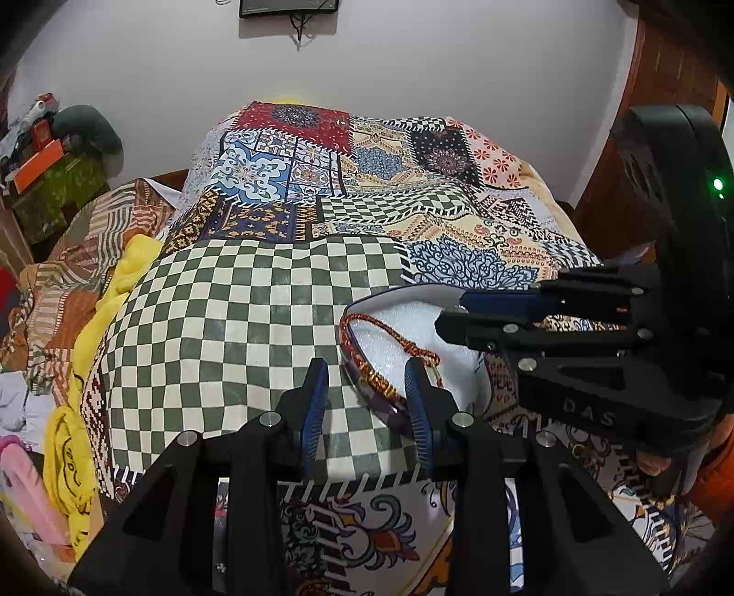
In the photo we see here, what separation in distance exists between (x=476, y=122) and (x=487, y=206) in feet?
4.007

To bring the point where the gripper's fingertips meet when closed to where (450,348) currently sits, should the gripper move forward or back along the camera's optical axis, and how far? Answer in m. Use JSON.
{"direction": "forward", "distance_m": 0.036}

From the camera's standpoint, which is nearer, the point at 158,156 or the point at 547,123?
the point at 158,156

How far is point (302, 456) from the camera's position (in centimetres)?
7.0

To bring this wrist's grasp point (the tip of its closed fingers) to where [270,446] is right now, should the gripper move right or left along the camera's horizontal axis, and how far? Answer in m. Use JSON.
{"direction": "left", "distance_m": 0.028}

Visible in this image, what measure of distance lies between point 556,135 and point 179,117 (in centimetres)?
213.5

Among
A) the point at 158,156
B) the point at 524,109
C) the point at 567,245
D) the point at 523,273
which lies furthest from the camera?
the point at 524,109

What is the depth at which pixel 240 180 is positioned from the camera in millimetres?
338

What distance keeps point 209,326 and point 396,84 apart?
1342 mm

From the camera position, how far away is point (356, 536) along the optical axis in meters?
0.105

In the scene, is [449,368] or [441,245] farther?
[441,245]

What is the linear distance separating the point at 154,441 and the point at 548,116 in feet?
6.569

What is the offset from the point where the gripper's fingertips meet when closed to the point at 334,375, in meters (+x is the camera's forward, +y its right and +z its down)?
(0.041, -0.020, 0.016)

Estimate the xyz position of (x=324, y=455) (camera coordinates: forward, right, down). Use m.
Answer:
(0.139, -0.024, 0.090)

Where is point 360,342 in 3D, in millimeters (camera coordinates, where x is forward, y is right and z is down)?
(156, -4, 26)

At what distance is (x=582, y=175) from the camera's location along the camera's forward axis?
153.1 centimetres

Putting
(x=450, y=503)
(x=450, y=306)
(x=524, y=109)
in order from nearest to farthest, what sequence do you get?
1. (x=450, y=503)
2. (x=450, y=306)
3. (x=524, y=109)

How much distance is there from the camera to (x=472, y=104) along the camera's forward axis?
1.144m

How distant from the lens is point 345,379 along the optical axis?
17.1cm

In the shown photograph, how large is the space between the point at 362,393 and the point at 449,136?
65.0 cm

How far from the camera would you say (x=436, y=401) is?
9.0 cm

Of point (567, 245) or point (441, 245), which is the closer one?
point (441, 245)

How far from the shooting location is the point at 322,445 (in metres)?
0.143

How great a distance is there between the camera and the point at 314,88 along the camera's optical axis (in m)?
0.987

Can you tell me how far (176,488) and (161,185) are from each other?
850 mm

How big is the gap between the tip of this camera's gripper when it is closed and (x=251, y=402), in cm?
7.1

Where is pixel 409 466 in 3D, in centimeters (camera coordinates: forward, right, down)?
(13.9, 2.4, 9.8)
